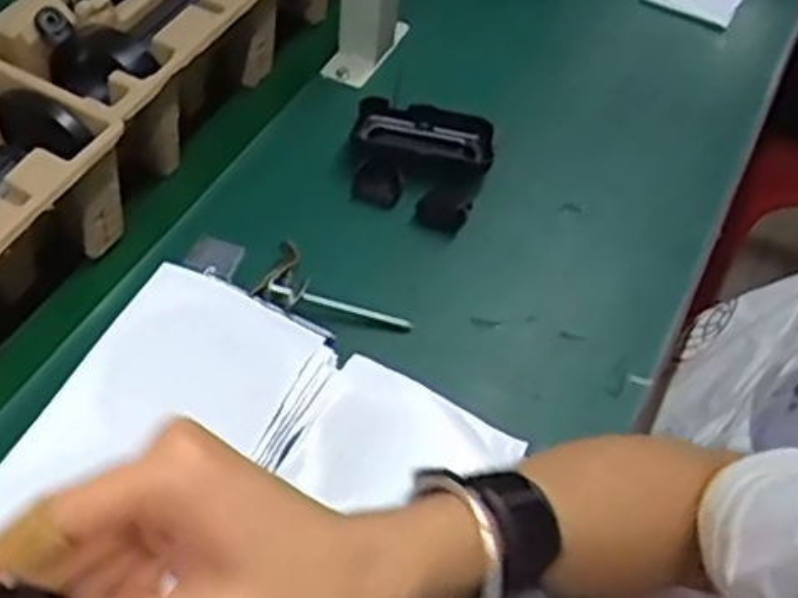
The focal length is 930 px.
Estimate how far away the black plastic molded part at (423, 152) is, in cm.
72.1
